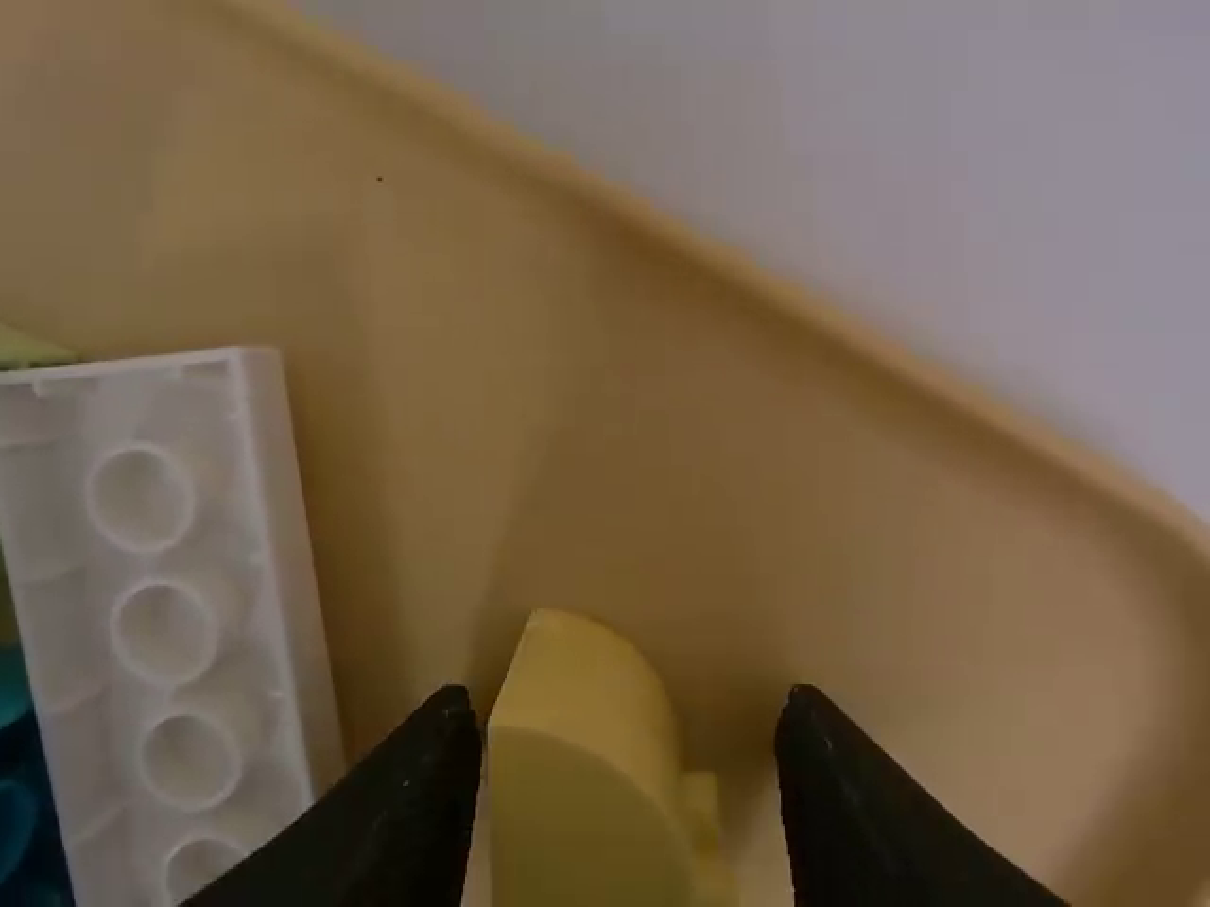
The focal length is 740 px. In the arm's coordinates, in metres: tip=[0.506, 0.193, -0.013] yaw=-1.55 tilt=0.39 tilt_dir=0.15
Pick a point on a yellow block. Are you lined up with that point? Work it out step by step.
Yellow block: pixel (590, 756)
Where the gripper would land: (624, 728)
Error right in the image: about -0.003 m
Error up in the image: about 0.007 m (measured parallel to the ground, though from here the point appears below the landing spot)
Image right, in the arm's axes = (cos(yaw), sin(yaw)) = (cos(-1.55), sin(-1.55)) = (0.021, -1.000)
Image up, in the arm's axes = (-sin(yaw), cos(yaw)) = (1.000, 0.021)
Move = error right * image right + error up * image up = -0.003 * (0.021, -1.000) + 0.007 * (1.000, 0.021) = (0.007, 0.003) m
Goal = tip + move = (0.506, 0.193) + (0.007, 0.003) = (0.513, 0.196) m
Length of the move = sqrt(0.007^2 + 0.003^2) = 0.008 m
Lined up (within 0.02 m)? 0.008 < 0.02, so yes
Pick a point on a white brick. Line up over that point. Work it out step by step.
White brick: pixel (284, 567)
Where the gripper would land: (624, 728)
Error right in the image: about -0.039 m
Error up in the image: about 0.023 m
Image right, in the arm's axes = (cos(yaw), sin(yaw)) = (cos(-1.55), sin(-1.55)) = (0.021, -1.000)
Image up, in the arm's axes = (-sin(yaw), cos(yaw)) = (1.000, 0.021)
Move = error right * image right + error up * image up = -0.039 * (0.021, -1.000) + 0.023 * (1.000, 0.021) = (0.022, 0.039) m
Goal = tip + move = (0.506, 0.193) + (0.022, 0.039) = (0.528, 0.232) m
Length of the move = sqrt(0.022^2 + 0.039^2) = 0.045 m
Lined up already (within 0.02 m)? 0.045 >= 0.02, so no
